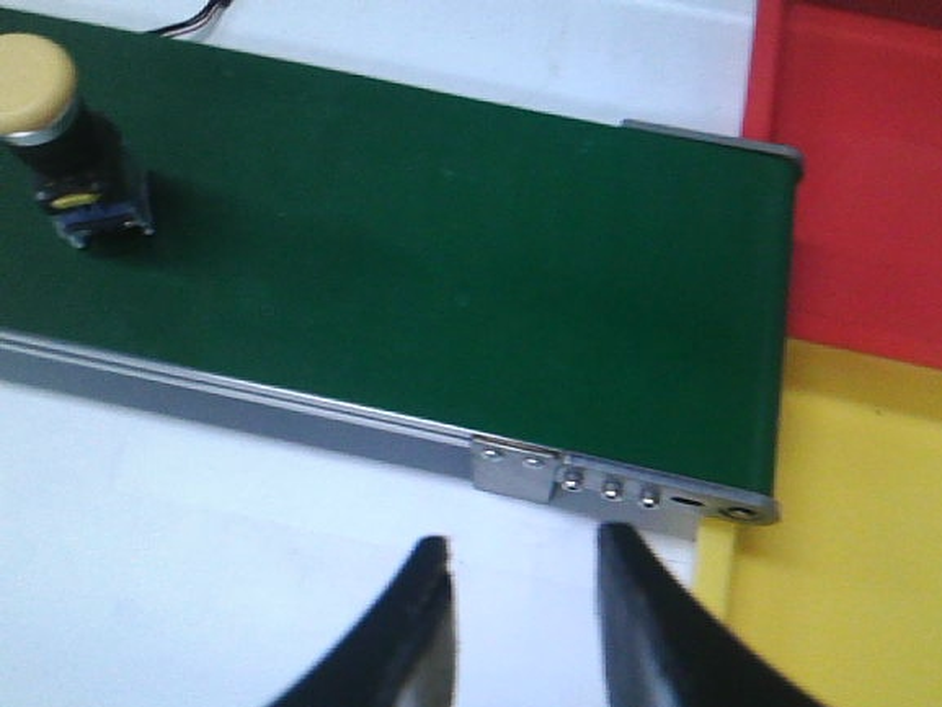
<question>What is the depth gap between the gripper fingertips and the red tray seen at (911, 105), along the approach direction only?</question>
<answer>37 cm.</answer>
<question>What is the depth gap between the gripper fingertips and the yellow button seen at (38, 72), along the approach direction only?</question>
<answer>17 cm.</answer>
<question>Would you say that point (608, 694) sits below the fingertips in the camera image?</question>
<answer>Yep.</answer>
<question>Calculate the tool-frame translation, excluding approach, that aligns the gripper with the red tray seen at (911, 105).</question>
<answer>The gripper should go 21 cm right and 5 cm up.</answer>
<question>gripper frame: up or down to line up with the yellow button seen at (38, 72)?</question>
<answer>It's up.</answer>
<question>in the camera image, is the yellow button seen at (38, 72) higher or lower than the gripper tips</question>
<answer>In the camera image, the yellow button seen at (38, 72) appears higher than the gripper tips.</answer>
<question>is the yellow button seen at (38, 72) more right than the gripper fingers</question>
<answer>Nope</answer>
